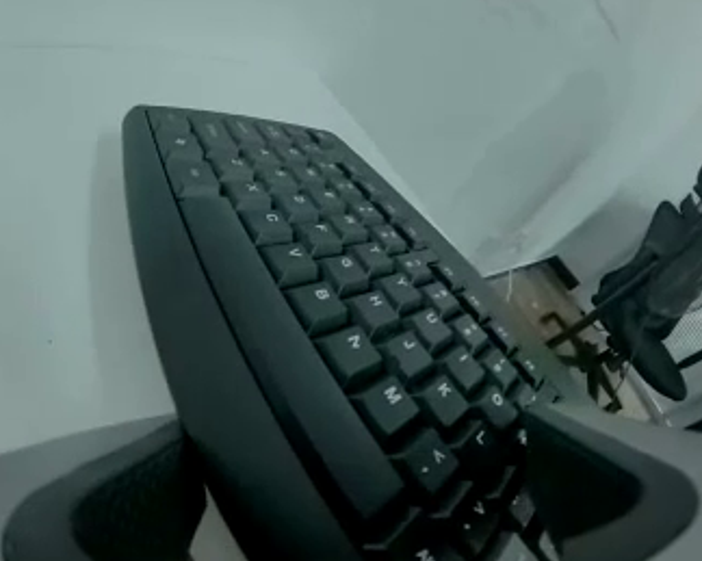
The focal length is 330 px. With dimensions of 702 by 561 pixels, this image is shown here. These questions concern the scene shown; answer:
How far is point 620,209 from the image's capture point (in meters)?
1.69

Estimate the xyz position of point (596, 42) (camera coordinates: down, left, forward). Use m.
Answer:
(-0.467, -0.487, 0.446)

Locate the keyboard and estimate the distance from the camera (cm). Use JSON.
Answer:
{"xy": [313, 278], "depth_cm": 12.4}

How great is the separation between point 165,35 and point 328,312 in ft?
0.97

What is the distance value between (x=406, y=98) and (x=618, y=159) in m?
1.32

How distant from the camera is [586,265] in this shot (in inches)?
77.56

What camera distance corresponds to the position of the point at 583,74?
1.706ft

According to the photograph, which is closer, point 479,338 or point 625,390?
point 479,338

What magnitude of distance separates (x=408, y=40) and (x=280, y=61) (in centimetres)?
16.2

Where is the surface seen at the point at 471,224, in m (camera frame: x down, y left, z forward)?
(-0.164, -0.357, 0.920)

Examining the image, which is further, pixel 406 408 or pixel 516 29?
pixel 516 29

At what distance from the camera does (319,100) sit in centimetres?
31.0

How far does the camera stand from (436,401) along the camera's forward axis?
11.1 centimetres

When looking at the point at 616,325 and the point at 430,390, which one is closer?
the point at 430,390

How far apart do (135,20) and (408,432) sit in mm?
348

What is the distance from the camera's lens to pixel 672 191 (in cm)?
145.6

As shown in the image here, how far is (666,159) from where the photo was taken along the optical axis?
137.0 centimetres

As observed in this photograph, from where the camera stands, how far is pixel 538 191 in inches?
37.69
